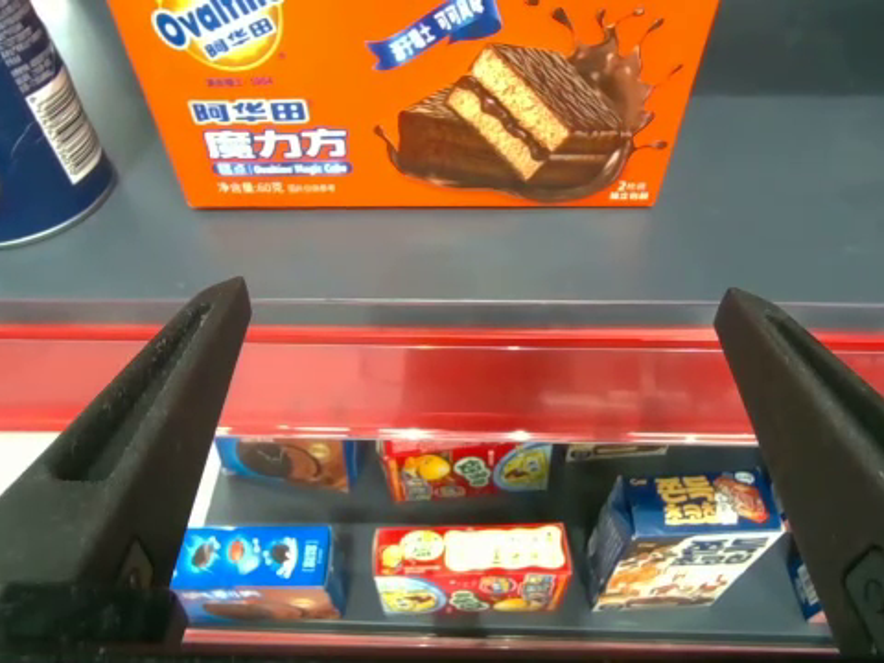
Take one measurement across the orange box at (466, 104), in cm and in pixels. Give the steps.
Physical span ≈ 18.2 cm
Endpoints: (150, 104), (686, 104)
Span in pixels = 686 − 150 = 536 px
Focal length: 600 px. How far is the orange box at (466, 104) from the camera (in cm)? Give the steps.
Distance = focal length × physical span / span in pixels = 600 × 18.2 / 536 = 20.4 cm
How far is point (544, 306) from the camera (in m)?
0.188
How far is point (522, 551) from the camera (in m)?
0.482
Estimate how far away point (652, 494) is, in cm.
43.7
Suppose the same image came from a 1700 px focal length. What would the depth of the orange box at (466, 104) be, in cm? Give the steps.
Distance = focal length × physical span / span in pixels = 1700 × 18.2 / 536 = 57.7 cm
